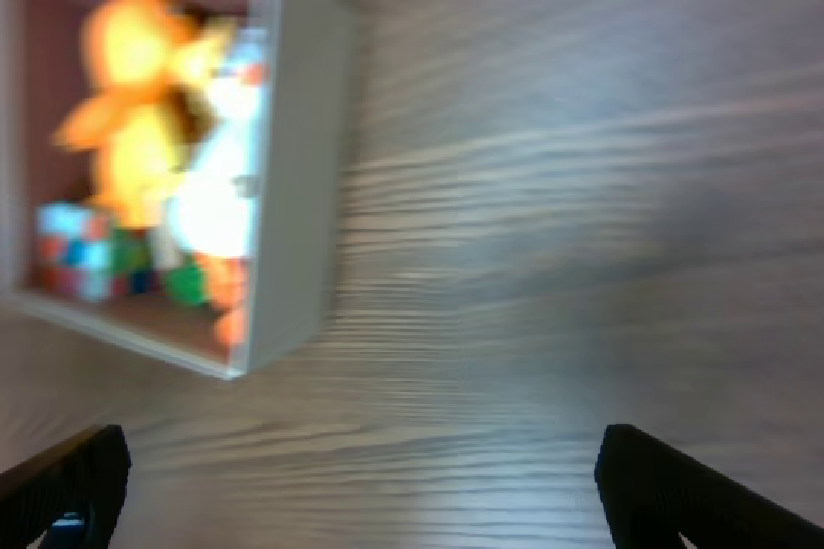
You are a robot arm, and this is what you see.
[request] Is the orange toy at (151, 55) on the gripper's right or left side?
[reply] Left
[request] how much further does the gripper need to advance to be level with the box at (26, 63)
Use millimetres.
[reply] 251 mm
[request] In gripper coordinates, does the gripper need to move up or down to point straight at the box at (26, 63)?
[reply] Up
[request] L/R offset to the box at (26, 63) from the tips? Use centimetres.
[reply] 20 cm left
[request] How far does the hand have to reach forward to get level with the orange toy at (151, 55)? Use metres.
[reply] 0.23 m
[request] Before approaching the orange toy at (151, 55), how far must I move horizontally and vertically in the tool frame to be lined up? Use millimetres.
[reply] 117 mm left; 67 mm up
